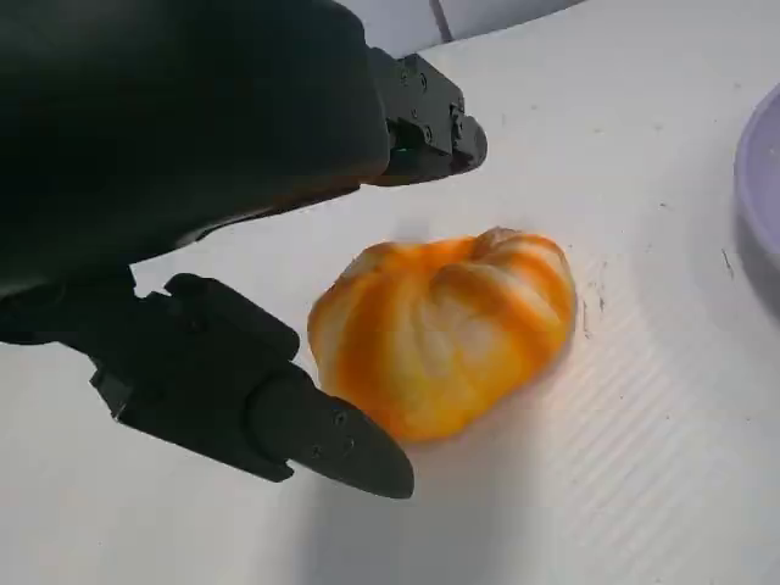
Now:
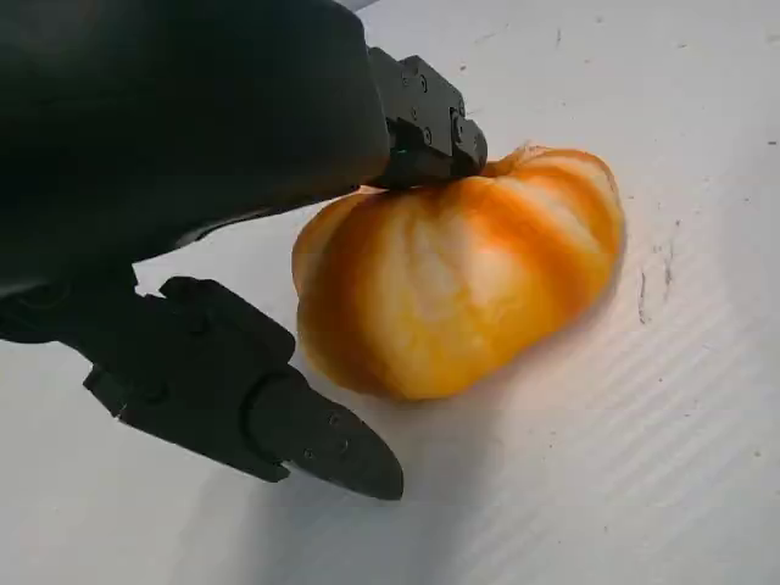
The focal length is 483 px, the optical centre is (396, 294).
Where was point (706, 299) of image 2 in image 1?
[629, 318]
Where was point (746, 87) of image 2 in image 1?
[644, 163]
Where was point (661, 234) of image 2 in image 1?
[594, 273]
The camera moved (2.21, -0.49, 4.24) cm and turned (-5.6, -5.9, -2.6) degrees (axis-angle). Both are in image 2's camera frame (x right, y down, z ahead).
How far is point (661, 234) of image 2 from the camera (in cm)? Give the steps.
In image 1: (594, 273)
Lens distortion: small
With the camera's turn undone = (594, 273) rotated by (5.6, 5.9, 2.6) degrees = (659, 234)
Shift in x = 659 − 661 = -2 px, too small to triangulate
Depth by eye ≈ 15.5 cm
